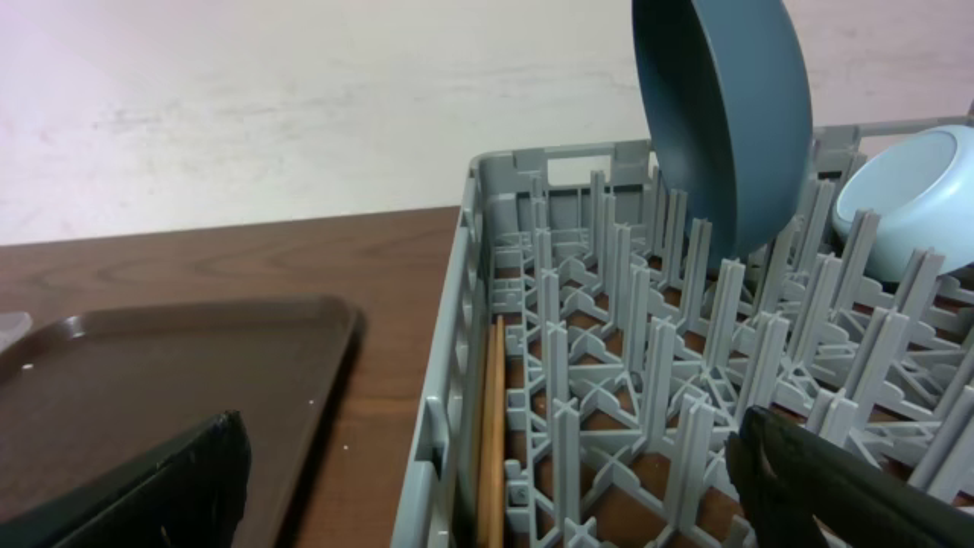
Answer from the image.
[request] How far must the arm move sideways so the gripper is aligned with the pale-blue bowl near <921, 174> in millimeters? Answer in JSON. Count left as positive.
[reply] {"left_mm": -296}
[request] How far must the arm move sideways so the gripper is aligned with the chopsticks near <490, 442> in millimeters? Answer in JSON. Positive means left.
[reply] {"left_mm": -4}
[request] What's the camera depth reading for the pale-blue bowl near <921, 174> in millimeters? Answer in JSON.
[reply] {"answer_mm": 331}
